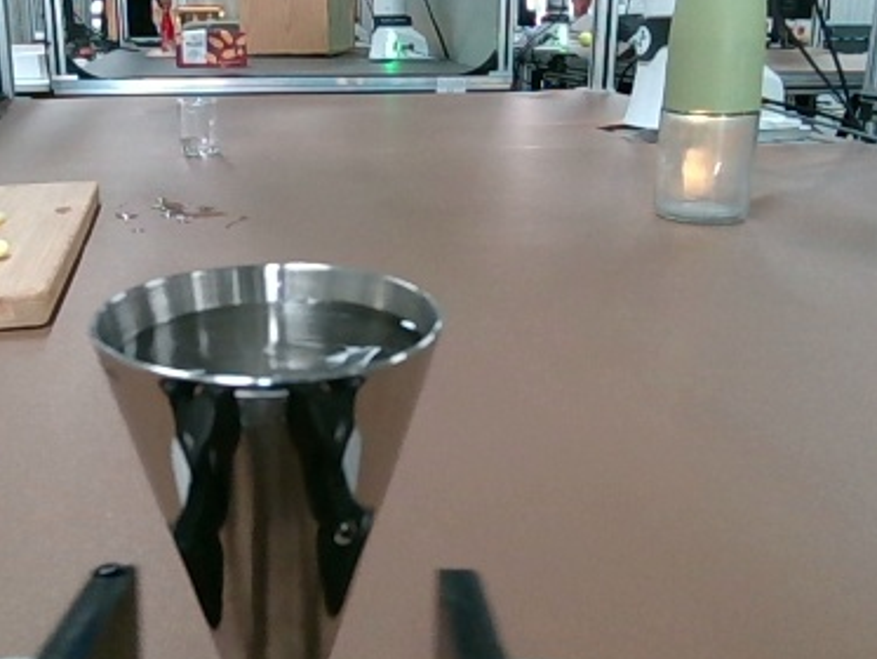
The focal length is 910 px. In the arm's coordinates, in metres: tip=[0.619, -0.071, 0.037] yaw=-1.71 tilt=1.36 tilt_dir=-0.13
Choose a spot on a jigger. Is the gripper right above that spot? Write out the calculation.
Jigger: at (280, 450)
Where the gripper would land: below the image
Offset right in the image ≈ 0.005 m
Offset up in the image ≈ -0.046 m (measured in the arm's xy plane; from this camera angle, the point appears above the landing spot)
Image right, in the arm's axes = (cos(yaw), sin(yaw)) = (cos(-1.71), sin(-1.71)) = (-0.139, -0.990)
Image up, in the arm's axes = (-sin(yaw), cos(yaw)) = (0.990, -0.139)
Move = offset right × image right + offset up × image up = 0.005 × (-0.139, -0.990) + (-0.046) × (0.990, -0.139) = (-0.046, 0.001) m
New position = tip + move = (0.619, -0.071) + (-0.046, 0.001) = (0.573, -0.070) m
Distance to move = √((-0.046)² + 0.001²) = 0.046 m
Lined up (within 0.02 m)? 0.046 ≥ 0.02, so no
